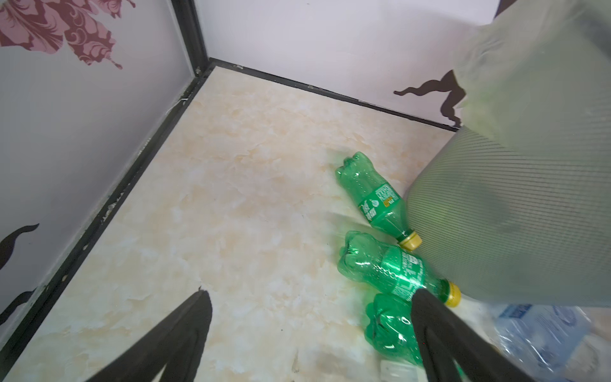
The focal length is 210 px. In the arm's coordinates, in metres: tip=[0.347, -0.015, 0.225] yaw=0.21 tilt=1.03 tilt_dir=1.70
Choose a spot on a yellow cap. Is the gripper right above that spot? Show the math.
Yellow cap: at (410, 243)
Where the gripper would land: (285, 318)
Error right in the picture: about 0.173 m
Error up in the picture: about 0.085 m
Picture right, in the arm's axes = (cos(yaw), sin(yaw)) = (cos(0.21), sin(0.21)) = (0.978, 0.208)
Picture up, in the arm's axes = (-sin(yaw), cos(yaw)) = (-0.208, 0.978)
Move = error right * picture right + error up * picture up = 0.173 * (0.978, 0.208) + 0.085 * (-0.208, 0.978) = (0.152, 0.119) m
New position = tip + move = (0.347, -0.015) + (0.152, 0.119) = (0.499, 0.104) m
Length of the move = sqrt(0.152^2 + 0.119^2) = 0.193 m
Lined up (within 0.02 m)? 0.193 >= 0.02, so no
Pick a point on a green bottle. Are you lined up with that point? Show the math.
Green bottle: at (376, 198)
Where the gripper would land: (285, 318)
Error right in the picture: about 0.125 m
Error up in the picture: about 0.140 m
Picture right, in the arm's axes = (cos(yaw), sin(yaw)) = (cos(0.21), sin(0.21)) = (0.978, 0.208)
Picture up, in the arm's axes = (-sin(yaw), cos(yaw)) = (-0.208, 0.978)
Move = error right * picture right + error up * picture up = 0.125 * (0.978, 0.208) + 0.140 * (-0.208, 0.978) = (0.093, 0.163) m
New position = tip + move = (0.347, -0.015) + (0.093, 0.163) = (0.440, 0.148) m
Length of the move = sqrt(0.093^2 + 0.163^2) = 0.188 m
Lined up (within 0.02 m)? 0.188 >= 0.02, so no
